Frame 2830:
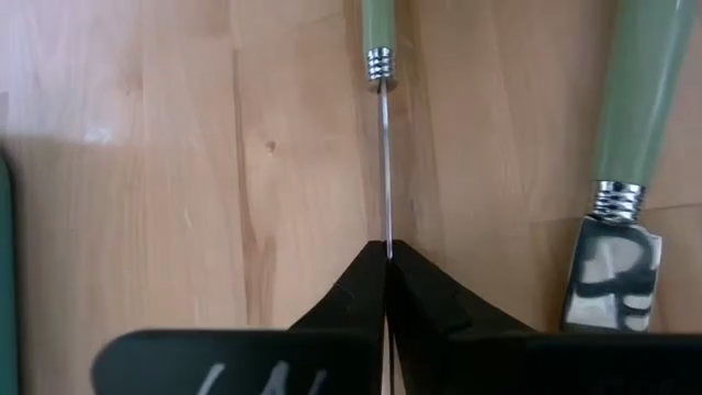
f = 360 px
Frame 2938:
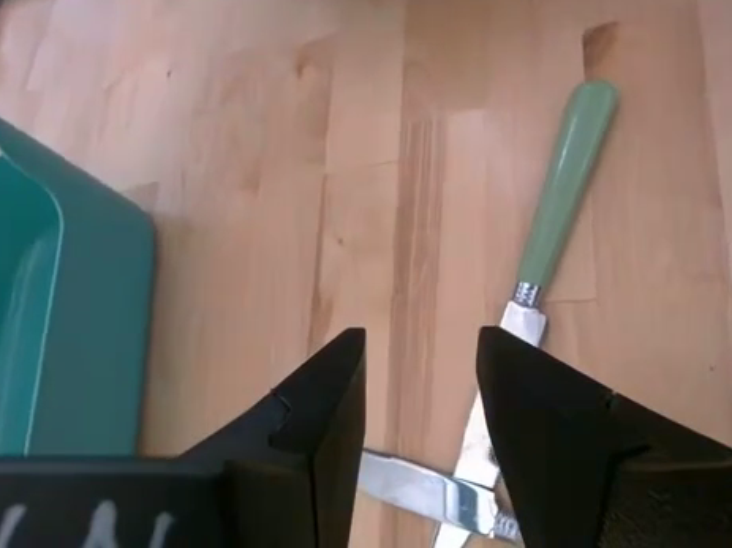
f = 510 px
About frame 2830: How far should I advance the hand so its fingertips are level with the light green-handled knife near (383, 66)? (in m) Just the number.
0.008
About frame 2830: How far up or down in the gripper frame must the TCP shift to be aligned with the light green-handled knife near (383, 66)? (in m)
up by 0.057
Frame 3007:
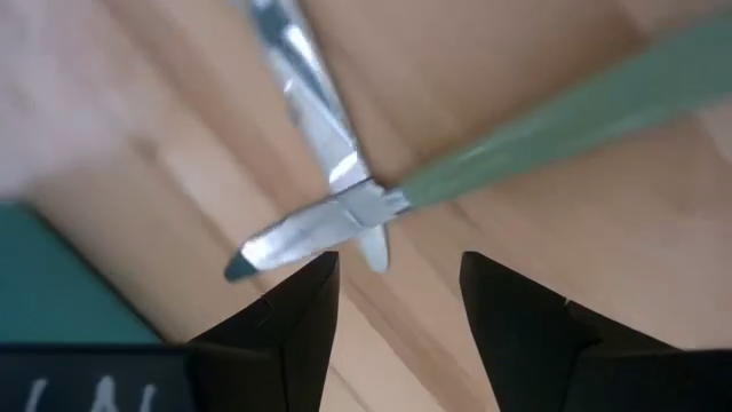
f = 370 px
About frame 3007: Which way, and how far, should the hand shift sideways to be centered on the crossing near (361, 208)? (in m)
left by 0.014
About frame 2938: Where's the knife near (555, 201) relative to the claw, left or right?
right
